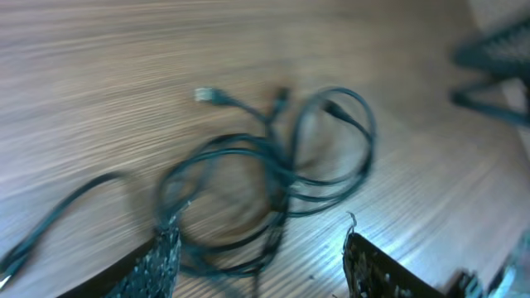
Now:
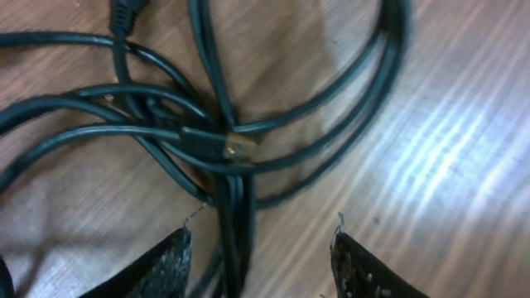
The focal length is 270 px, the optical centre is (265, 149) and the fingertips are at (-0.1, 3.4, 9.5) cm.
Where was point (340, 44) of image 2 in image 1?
[344, 163]
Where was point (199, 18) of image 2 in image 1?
[298, 125]
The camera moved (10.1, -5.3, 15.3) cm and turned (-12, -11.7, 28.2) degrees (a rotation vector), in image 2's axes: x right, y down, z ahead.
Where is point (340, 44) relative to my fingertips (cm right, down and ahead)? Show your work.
Same point in image 1: (344, 163)
Lens distortion: small
Corrected for the turn = (344, 163) rotated by (12, 11.7, -28.2) degrees = (392, 49)
Disparity in x = 392 - 340 = 52 px
Pixels from centre = 392 - 265 = 127 px
Depth = (focal length × move right - pixels from centre × move ahead) / disparity = (270 × 10.1 - 127 × 15.3) / 52 = (2727 - 1943.1) / 52 = 783.9 / 52 = 15.1 cm
Right of the camera = (x - centre x) × depth / focal length = (340 - 265) × 15.1 / 270 = 4.2 cm
Down from the camera = (y - centre y) × depth / focal length = (44 - 149) × 15.1 / 270 = -5.9 cm
Offset = (right, down, depth) - fingertips = (4.2, -5.9, 15.1) - (-0.1, 3.4, 9.5) = (4.3, -9.3, 5.6) cm
Would the fingertips close on that exact spot? no
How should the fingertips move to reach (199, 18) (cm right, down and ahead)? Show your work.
Same point in image 1: (298, 125)
Lens distortion: small
Corrected for the turn = (298, 125) rotated by (12, 11.7, -28.2) degrees = (326, 38)
Disparity in x = 326 - 199 = 127 px
Pixels from centre = 326 - 265 = 61 px
Depth = (focal length × move right - pixels from centre × move ahead) / disparity = (270 × 10.1 - 61 × 15.3) / 127 = (2727 - 933.3) / 127 = 1793.7 / 127 = 14.1 cm
Right of the camera = (x - centre x) × depth / focal length = (199 - 265) × 14.1 / 270 = -3.4 cm
Down from the camera = (y - centre y) × depth / focal length = (18 - 149) × 14.1 / 270 = -6.8 cm
Offset = (right, down, depth) - fingertips = (-3.4, -6.8, 14.1) - (-0.1, 3.4, 9.5) = (-3.3, -10.2, 4.6) cm
Would the fingertips close on that exact spot? no
